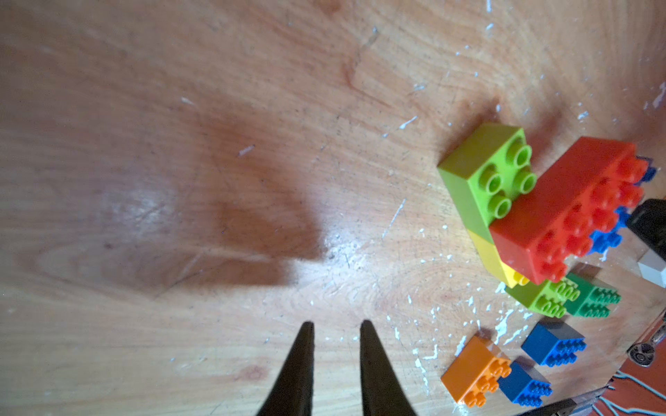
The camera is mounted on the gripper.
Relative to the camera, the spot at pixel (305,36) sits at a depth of 8 cm.
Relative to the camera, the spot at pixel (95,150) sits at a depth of 7 cm.
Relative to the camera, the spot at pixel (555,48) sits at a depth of 12 cm.
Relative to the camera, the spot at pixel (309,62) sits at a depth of 8 cm.
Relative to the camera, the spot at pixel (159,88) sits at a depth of 7 cm.
